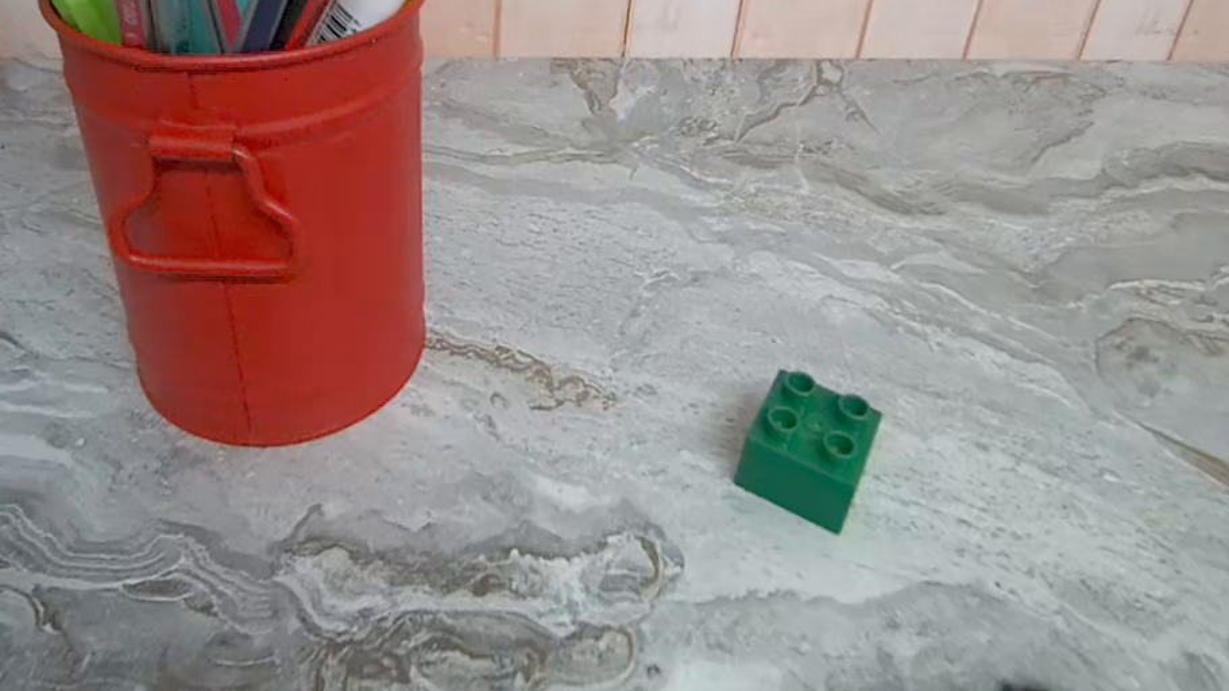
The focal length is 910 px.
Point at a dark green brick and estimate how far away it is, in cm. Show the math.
Pixel: (810, 435)
Endpoints: (784, 508), (833, 392)
Size in the image = sqrt((833 - 784)^2 + (508 - 392)^2) = 126 px
Physical size ≈ 3.4 cm
Distance from the camera = focal length * physical size / size in the image = 910 * 3.4 / 126 = 24.6 cm
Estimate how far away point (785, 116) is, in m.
0.440
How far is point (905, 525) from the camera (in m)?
0.257
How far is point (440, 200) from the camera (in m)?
0.362
